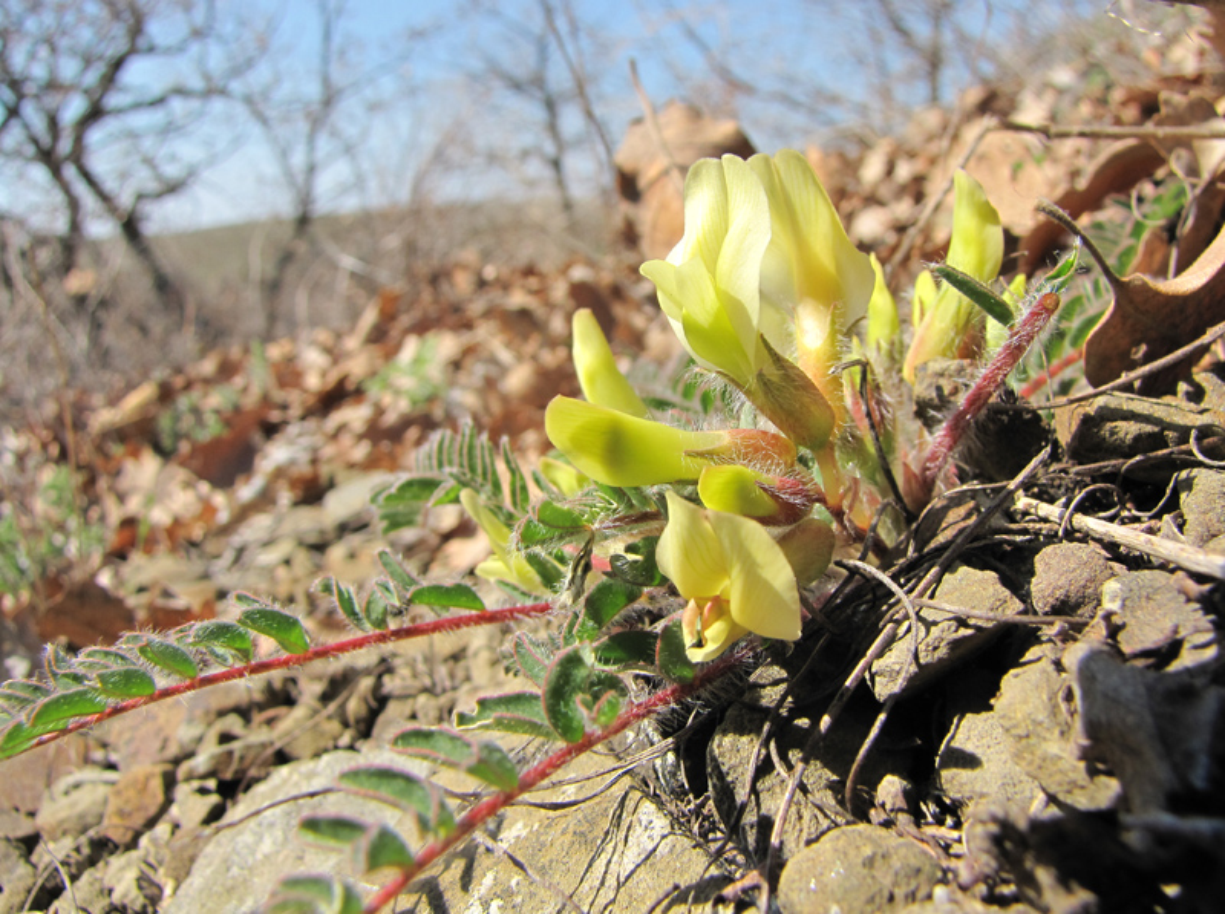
> how long is the cluster of yellow flower located at (781, 362)
Measure in centimetres. Answer in a sentence.
The estimate for the length of the cluster of yellow flower located at (781, 362) is 5.1 centimetres.
> Whats the length of the yellow flower located at (810, 270)
Measure in centimetres. Answer in a sentence.
Measured along its longest side, the yellow flower located at (810, 270) is about 2.7 centimetres.
> For my lab report, what is the width of the yellow flower located at (810, 270) in centimetres? Answer in a sentence.
To grasp the yellow flower located at (810, 270), the gripper must open about 1.1 centimetres.
